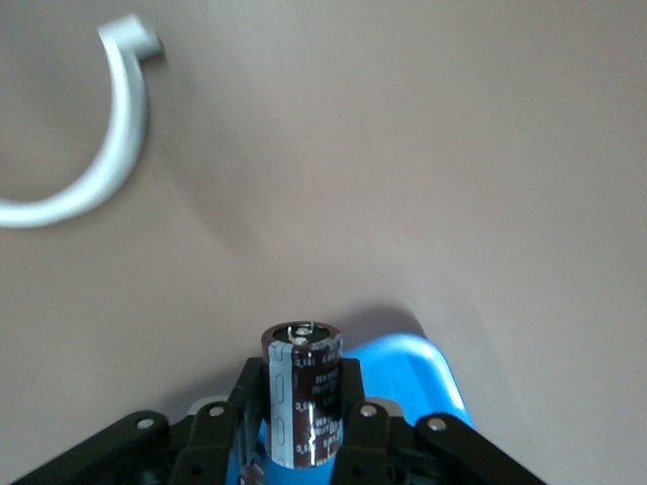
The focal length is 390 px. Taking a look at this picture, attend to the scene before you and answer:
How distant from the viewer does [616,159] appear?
0.281 m

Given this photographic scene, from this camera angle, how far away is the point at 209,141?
0.264m

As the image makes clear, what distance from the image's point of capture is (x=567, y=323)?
0.308 metres

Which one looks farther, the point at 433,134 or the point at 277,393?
the point at 433,134

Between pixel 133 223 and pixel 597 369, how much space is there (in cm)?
37.9

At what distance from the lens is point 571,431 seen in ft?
1.084

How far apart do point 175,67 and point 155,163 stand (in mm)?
64

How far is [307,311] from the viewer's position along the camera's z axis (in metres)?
0.294

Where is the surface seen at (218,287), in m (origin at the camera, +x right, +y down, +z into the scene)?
(-0.079, 0.030, 0.287)

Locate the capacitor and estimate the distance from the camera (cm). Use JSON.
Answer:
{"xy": [303, 404], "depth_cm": 13.2}

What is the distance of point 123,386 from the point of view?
0.301 meters

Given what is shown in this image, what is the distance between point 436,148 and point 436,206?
0.135 feet

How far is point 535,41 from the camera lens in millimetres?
261

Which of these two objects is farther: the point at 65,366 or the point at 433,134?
the point at 65,366

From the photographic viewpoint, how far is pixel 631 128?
277mm

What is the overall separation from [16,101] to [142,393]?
223 mm

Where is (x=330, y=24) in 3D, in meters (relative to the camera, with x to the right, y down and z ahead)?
(0.002, -0.144, 0.252)

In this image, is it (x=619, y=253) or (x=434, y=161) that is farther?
(x=619, y=253)
